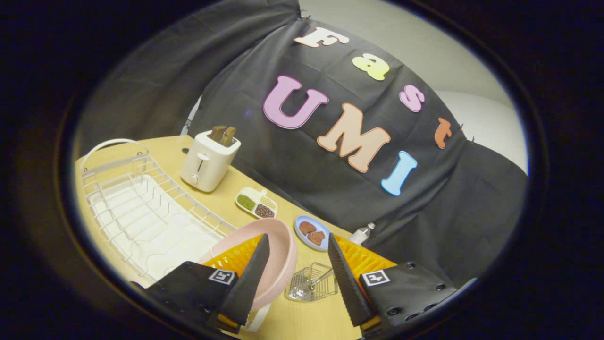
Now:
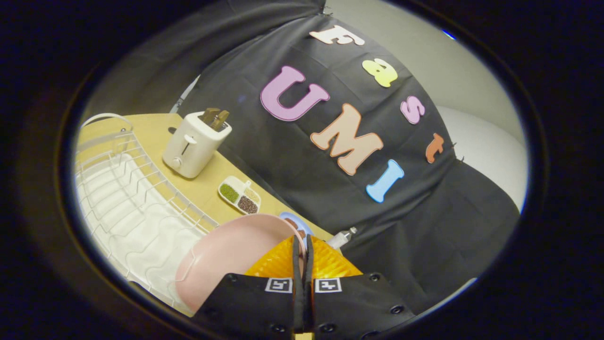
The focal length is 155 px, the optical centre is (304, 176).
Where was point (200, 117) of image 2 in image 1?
[209, 135]
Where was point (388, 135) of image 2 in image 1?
[393, 127]
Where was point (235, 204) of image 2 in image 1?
[253, 212]
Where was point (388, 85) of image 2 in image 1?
[382, 78]
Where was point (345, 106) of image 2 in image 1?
[345, 105]
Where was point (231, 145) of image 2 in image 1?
[242, 158]
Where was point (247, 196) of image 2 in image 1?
[264, 204]
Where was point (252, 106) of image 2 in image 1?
[258, 119]
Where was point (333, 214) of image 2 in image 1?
[352, 212]
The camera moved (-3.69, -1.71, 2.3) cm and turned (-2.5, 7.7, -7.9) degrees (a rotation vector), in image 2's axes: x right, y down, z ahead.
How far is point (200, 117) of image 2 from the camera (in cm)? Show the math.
Same point in image 1: (209, 135)
Lens distortion: too large to triangulate
Estimated depth ≈ 36.3 cm
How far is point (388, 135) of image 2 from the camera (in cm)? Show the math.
Same point in image 1: (393, 127)
Lens distortion: too large to triangulate
Estimated depth ≈ 80.6 cm
